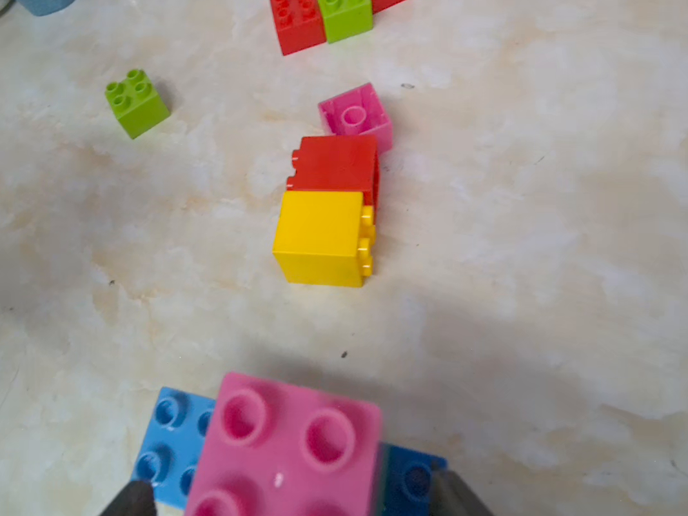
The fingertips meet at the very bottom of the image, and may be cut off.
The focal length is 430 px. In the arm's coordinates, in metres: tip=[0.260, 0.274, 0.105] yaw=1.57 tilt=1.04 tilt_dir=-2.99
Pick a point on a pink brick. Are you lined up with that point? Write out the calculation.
Pink brick: at (280, 499)
Going straight down, the gripper lands at: (294, 502)
Gap right in the picture ≈ 0.002 m
Gap up in the picture ≈ -0.001 m
Picture right, in the arm's axes = (cos(yaw), sin(yaw)) = (cos(1.57), sin(1.57)) = (0.001, 1.000)
Picture up, in the arm's axes = (-sin(yaw), cos(yaw)) = (-1.000, 0.001)
Move = gap right * picture right + gap up * picture up = 0.002 * (0.001, 1.000) + (-0.001) * (-1.000, 0.001) = (0.001, 0.002) m
New position = tip + move = (0.260, 0.274) + (0.001, 0.002) = (0.261, 0.276) m
Distance to move = sqrt(0.001^2 + 0.002^2) = 0.002 m
Lined up (within 0.02 m)? 0.002 < 0.02, so yes
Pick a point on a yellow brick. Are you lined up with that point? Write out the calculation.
Yellow brick: at (323, 238)
Going straight down, the gripper lands at: (294, 502)
Gap right in the picture ≈ -0.002 m
Gap up in the picture ≈ 0.103 m
Picture right, in the arm's axes = (cos(yaw), sin(yaw)) = (cos(1.57), sin(1.57)) = (0.001, 1.000)
Picture up, in the arm's axes = (-sin(yaw), cos(yaw)) = (-1.000, 0.001)
Move = gap right * picture right + gap up * picture up = -0.002 * (0.001, 1.000) + 0.103 * (-1.000, 0.001) = (-0.103, -0.002) m
New position = tip + move = (0.260, 0.274) + (-0.103, -0.002) = (0.157, 0.272) m
Distance to move = sqrt((-0.103)^2 + (-0.002)^2) = 0.103 m
Lined up (within 0.02 m)? 0.103 >= 0.02, so no
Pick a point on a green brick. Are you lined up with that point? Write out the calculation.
Green brick: at (138, 106)
Going straight down, the gripper lands at: (294, 502)
Gap right in the picture ≈ -0.123 m
Gap up in the picture ≈ 0.220 m
Picture right, in the arm's axes = (cos(yaw), sin(yaw)) = (cos(1.57), sin(1.57)) = (0.001, 1.000)
Picture up, in the arm's axes = (-sin(yaw), cos(yaw)) = (-1.000, 0.001)
Move = gap right * picture right + gap up * picture up = -0.123 * (0.001, 1.000) + 0.220 * (-1.000, 0.001) = (-0.220, -0.123) m
New position = tip + move = (0.260, 0.274) + (-0.220, -0.123) = (0.040, 0.151) m
Distance to move = sqrt((-0.220)^2 + (-0.123)^2) = 0.252 m
Lined up (within 0.02 m)? 0.252 >= 0.02, so no
